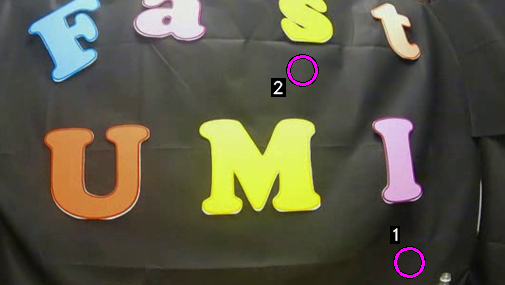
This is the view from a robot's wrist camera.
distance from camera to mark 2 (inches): 34.6
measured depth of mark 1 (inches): 32.1
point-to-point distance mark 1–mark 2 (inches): 28.8
